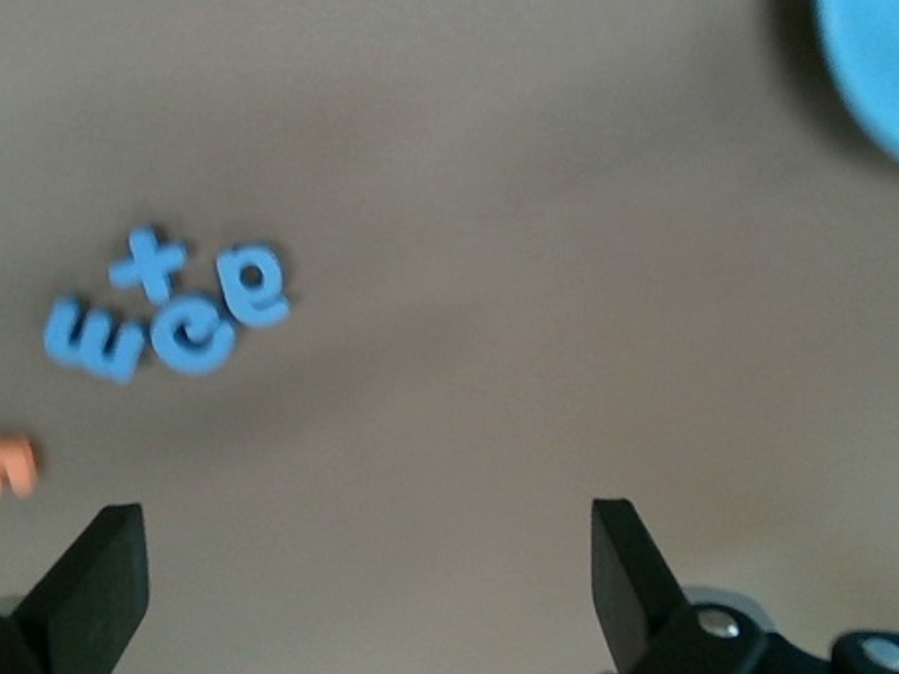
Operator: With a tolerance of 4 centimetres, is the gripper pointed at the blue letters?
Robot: No
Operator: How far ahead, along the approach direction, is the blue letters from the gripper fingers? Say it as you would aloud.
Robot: Fourteen centimetres
